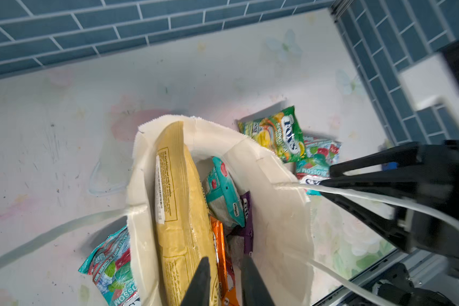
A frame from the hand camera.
If the robot picked up the yellow chips bag located at (185, 237) and carried it over to the teal packet located at (219, 189), would it move up or down in the image? Answer: up
In the camera's frame, what displacement brings the teal packet located at (219, 189) to where the purple packet located at (239, 237) is? Give left/right, up/down and forward/back. Answer: right by 3.7 cm, down by 7.7 cm, back by 2.4 cm
The gripper stays where it is. In which sideways direction in the picture should the yellow chips bag located at (185, 237) be moved to line up with it? Answer: right
Determine whether a 3.1 cm forward translation of the gripper leaves the fingertips short of the point level with the yellow chips bag located at (185, 237). Reply YES or NO. Answer: YES
